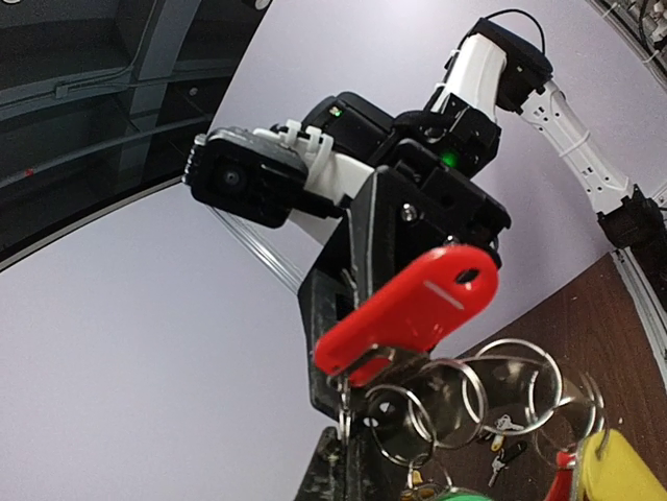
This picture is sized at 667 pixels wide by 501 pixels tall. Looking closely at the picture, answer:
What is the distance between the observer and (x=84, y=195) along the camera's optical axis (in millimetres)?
2638

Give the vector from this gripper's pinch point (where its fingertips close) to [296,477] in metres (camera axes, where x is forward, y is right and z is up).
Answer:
(0.593, -0.108, -0.437)

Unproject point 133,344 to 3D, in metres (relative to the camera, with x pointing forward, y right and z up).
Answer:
(0.675, -0.470, -0.188)

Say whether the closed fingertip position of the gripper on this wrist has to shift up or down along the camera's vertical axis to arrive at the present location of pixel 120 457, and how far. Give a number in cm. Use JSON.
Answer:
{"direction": "down", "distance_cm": 33.1}

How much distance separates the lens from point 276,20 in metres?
0.698

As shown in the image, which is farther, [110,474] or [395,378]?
[110,474]

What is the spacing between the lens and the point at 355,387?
94 millimetres

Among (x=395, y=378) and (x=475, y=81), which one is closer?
(x=395, y=378)

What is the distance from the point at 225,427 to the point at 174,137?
3.109 meters

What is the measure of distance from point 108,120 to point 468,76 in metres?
3.030

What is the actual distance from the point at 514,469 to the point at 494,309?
17.30 inches

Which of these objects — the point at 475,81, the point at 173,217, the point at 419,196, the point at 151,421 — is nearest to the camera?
the point at 419,196

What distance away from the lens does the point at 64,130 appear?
82.90 inches

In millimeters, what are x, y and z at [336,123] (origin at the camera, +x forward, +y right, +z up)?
(218, -5, 90)

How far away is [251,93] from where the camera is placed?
0.822 meters

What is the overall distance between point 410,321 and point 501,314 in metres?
0.781

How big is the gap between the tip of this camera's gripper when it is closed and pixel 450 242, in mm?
85

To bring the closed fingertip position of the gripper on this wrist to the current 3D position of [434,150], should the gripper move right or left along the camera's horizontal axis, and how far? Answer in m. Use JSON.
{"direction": "right", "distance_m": 0.065}

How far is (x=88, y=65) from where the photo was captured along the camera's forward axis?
173.8cm

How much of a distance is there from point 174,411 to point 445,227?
0.725 m

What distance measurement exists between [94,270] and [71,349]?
0.698 feet

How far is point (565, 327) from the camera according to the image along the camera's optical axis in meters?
0.544

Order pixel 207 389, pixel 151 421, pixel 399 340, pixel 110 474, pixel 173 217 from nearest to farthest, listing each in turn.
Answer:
pixel 399 340, pixel 110 474, pixel 151 421, pixel 207 389, pixel 173 217

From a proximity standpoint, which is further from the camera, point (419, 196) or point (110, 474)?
point (110, 474)

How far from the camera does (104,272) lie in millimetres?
726

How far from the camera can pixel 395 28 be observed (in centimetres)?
60.8

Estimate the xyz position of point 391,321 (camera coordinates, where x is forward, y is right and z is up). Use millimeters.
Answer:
(89, 12, -16)
